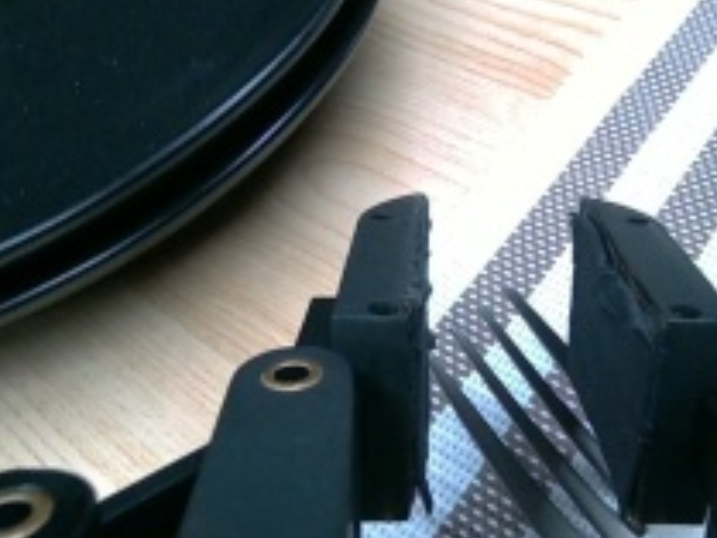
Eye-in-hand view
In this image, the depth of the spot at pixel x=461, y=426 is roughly 126 mm.
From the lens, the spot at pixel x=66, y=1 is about 208 mm away.
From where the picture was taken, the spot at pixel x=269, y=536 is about 54 mm away.
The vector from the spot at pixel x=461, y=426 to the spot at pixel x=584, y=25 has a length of 115 mm.
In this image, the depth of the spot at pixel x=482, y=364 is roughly 131 mm.
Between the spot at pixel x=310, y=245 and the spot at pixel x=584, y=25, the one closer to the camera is the spot at pixel x=310, y=245.
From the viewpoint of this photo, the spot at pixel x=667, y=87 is 164 mm away.
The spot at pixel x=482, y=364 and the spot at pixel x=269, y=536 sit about 82 mm from each other.
